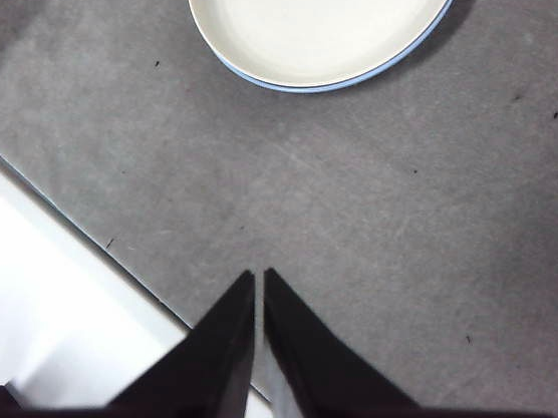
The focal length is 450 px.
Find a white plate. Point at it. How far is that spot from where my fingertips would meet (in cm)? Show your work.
Where the fingertips would meet: pixel (260, 284), depth ≈ 12.3 cm
White plate: pixel (303, 14), depth ≈ 35.2 cm
Forward = object depth - fingertip depth = 35.2 - 12.3 = 22.9 cm
Right of the fingertips ≈ 3.5 cm
Down from the fingertips ≈ -15.5 cm
Distance = √(forward² + right² + down²) = √(22.9² + 3.5² + (-15.5)²) = 27.9 cm
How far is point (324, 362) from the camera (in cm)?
7.7
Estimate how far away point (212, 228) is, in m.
0.34
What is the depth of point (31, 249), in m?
0.39
